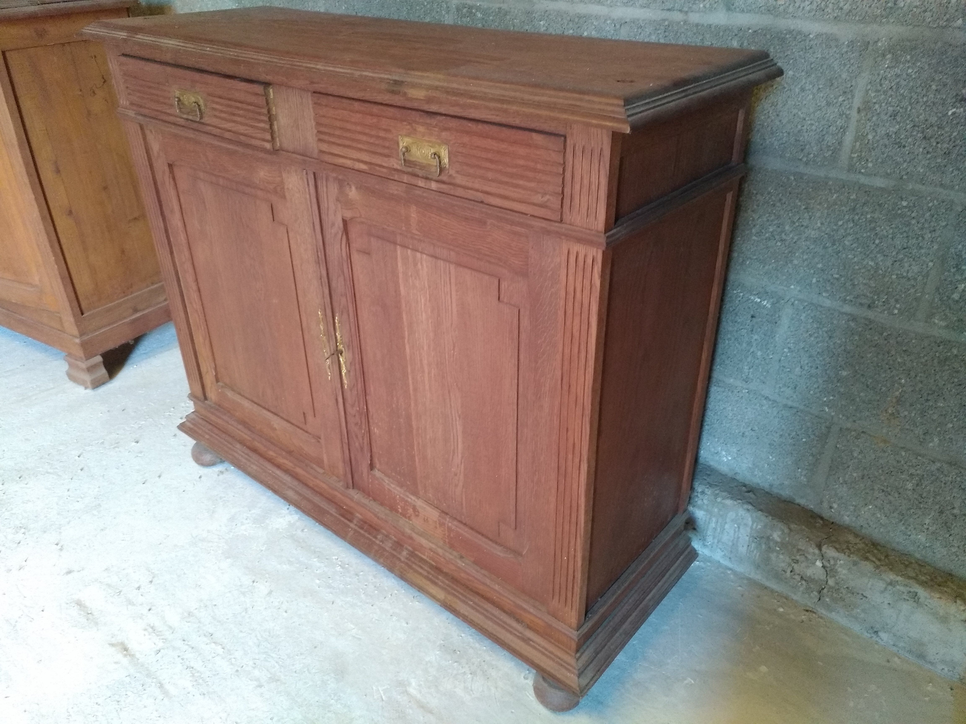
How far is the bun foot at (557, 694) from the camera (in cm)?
125.4
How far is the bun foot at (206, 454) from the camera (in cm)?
182.4
